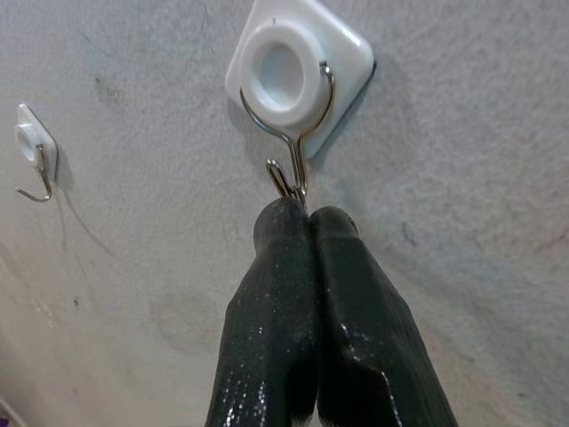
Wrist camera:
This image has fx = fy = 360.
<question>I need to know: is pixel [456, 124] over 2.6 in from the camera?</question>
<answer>Yes</answer>
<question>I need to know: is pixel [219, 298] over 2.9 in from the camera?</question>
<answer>Yes</answer>
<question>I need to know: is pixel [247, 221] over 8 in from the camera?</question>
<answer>No</answer>
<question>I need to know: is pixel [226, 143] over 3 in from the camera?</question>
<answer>Yes</answer>
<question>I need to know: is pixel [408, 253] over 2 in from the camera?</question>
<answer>Yes</answer>
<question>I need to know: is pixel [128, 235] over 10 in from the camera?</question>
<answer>No</answer>
